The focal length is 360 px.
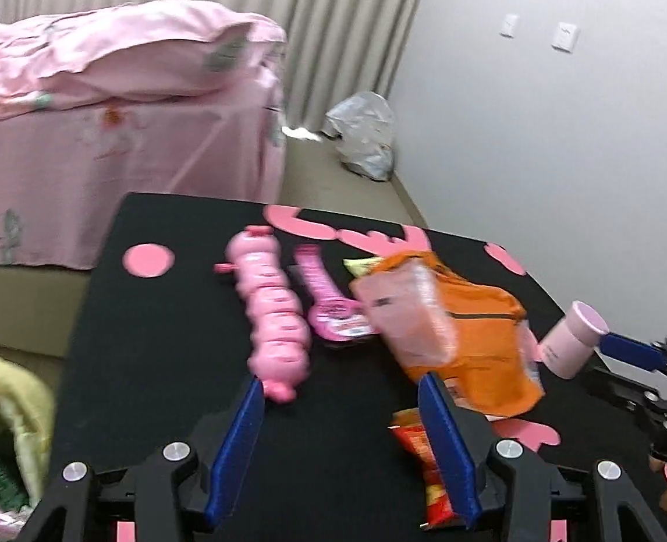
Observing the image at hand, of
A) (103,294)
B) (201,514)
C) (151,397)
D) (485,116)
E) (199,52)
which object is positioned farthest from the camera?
(485,116)

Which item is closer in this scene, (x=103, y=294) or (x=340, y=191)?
(x=103, y=294)

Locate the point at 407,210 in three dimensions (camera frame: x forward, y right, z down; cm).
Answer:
(160.9, 33.9, -28.1)

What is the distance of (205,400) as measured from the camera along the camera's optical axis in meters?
0.180

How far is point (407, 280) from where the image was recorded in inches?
8.37

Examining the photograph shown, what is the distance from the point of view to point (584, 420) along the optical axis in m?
0.254

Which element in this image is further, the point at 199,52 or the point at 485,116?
the point at 485,116

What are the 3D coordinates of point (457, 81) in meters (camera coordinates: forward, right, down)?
(1.265, 0.501, -0.787)

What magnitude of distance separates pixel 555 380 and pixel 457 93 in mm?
1306

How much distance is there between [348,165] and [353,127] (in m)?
0.225

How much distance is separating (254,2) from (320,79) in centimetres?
64.6

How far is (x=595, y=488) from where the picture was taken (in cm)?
4.9

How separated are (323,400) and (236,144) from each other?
1.139 ft

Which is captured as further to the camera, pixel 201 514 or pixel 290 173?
pixel 290 173

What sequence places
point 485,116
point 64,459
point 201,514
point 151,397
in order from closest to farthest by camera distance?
point 201,514 < point 64,459 < point 151,397 < point 485,116

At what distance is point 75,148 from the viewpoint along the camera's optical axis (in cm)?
35.7

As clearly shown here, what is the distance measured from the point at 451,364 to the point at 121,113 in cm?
43.7

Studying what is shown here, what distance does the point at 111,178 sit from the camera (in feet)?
1.297

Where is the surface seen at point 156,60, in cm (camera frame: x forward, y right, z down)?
(31.4, -19.6, -23.8)

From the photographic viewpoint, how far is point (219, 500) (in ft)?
0.207

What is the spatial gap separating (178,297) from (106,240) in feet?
0.330

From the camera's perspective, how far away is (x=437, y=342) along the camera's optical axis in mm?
181

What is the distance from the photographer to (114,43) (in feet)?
0.982
